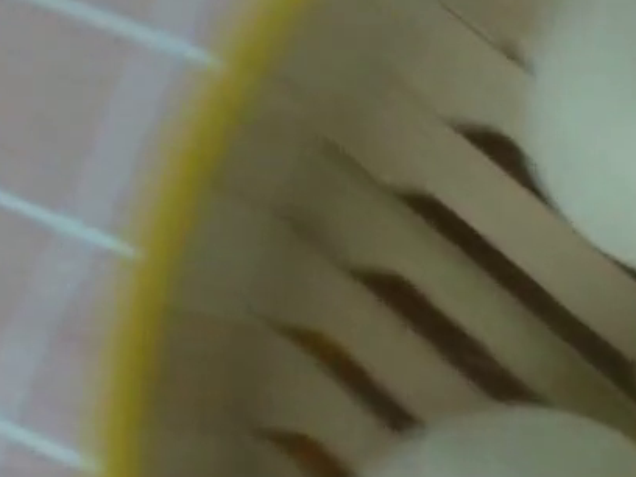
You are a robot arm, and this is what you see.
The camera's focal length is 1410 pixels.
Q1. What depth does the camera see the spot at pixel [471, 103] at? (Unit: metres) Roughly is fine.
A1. 0.21 m

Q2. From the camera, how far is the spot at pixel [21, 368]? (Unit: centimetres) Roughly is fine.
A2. 27 cm

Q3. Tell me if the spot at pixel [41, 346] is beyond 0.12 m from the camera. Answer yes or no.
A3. yes

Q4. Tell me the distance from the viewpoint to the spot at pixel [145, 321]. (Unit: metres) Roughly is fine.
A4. 0.19 m

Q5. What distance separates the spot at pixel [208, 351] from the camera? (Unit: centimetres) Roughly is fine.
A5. 21 cm

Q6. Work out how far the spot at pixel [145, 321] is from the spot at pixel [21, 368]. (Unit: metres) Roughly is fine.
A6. 0.09 m

